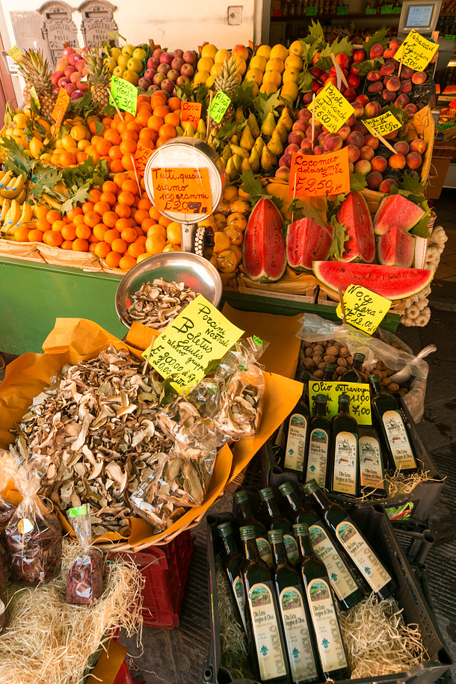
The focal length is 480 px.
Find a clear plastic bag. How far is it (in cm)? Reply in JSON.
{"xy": [373, 354], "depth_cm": 141.8}
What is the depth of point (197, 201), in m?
1.474
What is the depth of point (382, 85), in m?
1.941
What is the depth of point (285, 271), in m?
1.763
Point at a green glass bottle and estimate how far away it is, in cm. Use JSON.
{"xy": [321, 609], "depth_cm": 90.6}
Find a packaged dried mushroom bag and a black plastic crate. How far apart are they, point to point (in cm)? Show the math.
Packaged dried mushroom bag: at (33, 534), depth ≈ 88.2 cm
Black plastic crate: at (392, 503), depth ≈ 107.8 cm
Offset in the image plane ≈ 72.3 cm
Depth offset = 107.8 − 88.2 = 19.6 cm
Straight-line distance = √(offset in the image plane² + depth offset²) = √(72.3² + 19.6²) = 74.9 cm
